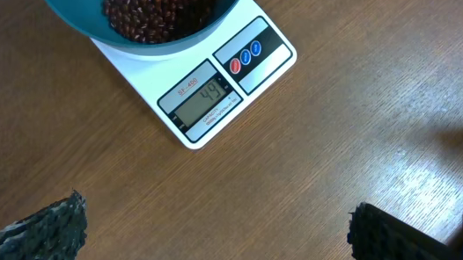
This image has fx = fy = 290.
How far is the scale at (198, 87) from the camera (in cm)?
30.0
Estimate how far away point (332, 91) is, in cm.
31.7
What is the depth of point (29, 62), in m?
0.298
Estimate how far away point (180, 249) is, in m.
0.281
